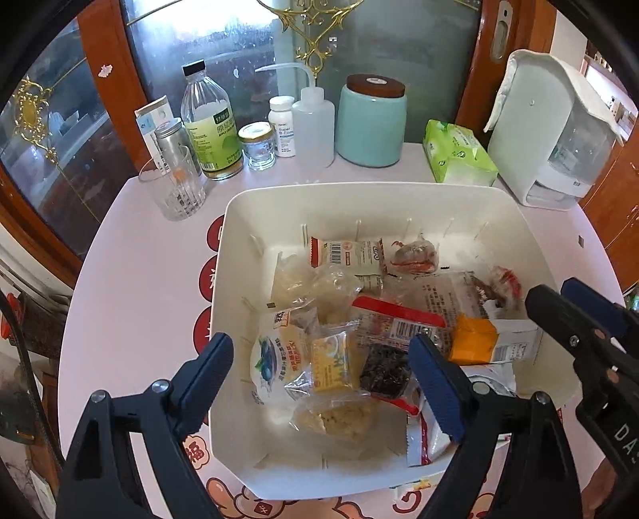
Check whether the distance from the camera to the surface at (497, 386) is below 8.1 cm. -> no
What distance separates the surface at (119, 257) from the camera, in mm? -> about 291 mm
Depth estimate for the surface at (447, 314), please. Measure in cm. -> about 19.5 cm
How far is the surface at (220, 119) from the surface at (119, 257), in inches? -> about 10.1 in
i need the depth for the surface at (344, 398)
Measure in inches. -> about 5.6 in
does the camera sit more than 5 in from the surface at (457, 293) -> yes
